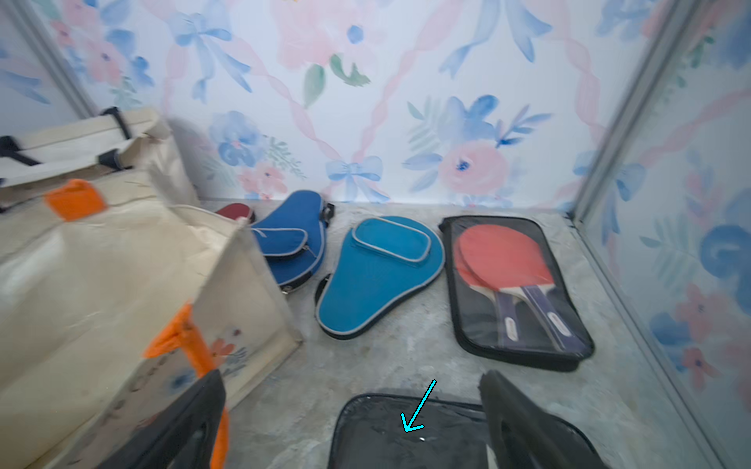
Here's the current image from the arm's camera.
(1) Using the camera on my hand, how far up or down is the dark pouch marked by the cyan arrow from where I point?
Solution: 270 mm down
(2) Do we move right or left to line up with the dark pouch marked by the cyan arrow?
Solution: right
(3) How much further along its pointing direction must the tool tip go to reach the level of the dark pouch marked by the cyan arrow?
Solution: ~134 mm
